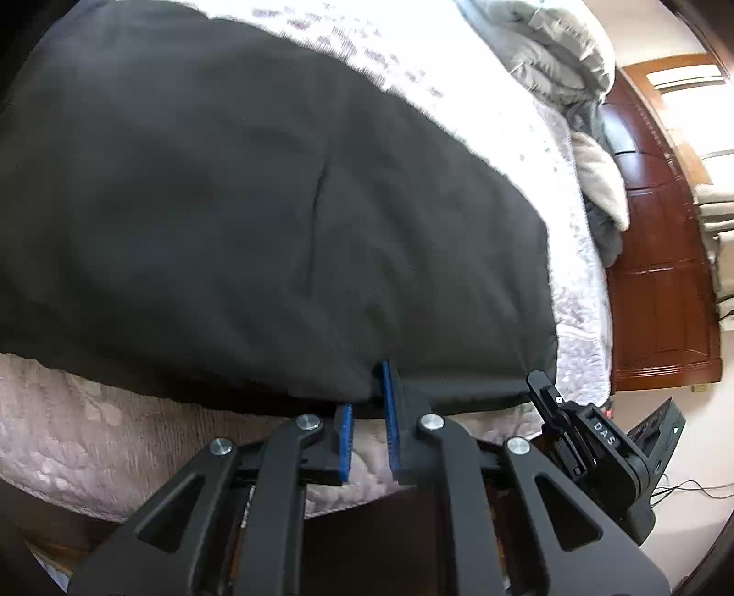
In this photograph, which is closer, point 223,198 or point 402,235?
point 223,198

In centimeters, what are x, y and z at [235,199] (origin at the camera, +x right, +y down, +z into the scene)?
(-5.6, -4.3, 10.3)

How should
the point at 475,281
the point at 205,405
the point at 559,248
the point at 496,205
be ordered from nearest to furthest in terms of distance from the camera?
the point at 205,405 < the point at 475,281 < the point at 496,205 < the point at 559,248

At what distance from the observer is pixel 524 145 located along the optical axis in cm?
38.1

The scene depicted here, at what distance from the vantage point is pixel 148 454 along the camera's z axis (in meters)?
0.07

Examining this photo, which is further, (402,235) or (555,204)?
(555,204)

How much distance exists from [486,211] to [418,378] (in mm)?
144

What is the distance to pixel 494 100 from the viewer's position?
0.36 metres

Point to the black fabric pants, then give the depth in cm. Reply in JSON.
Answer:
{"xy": [257, 220], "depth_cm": 10.8}

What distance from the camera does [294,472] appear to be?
5.5 centimetres

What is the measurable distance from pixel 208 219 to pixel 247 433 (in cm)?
9.1

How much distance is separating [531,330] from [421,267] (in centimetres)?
15.6

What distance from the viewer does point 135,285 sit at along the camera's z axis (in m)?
0.07

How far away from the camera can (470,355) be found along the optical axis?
7.01 inches

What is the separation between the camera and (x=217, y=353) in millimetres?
90

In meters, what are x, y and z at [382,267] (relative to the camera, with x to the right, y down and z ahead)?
(0.007, -0.017, 0.140)

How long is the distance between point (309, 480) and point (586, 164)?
101.9 centimetres

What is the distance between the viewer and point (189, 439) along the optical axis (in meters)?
0.09
